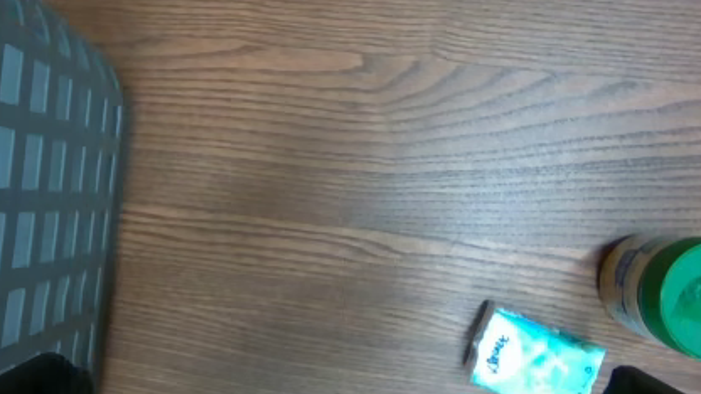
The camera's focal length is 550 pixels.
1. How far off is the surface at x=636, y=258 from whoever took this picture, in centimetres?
32.2 cm
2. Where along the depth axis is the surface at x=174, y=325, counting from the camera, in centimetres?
38.9 cm
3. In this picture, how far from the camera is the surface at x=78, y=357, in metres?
0.339 m
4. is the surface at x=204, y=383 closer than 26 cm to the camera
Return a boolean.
False
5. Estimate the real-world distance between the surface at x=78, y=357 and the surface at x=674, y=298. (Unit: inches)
13.7 in
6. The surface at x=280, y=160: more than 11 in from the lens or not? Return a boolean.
True
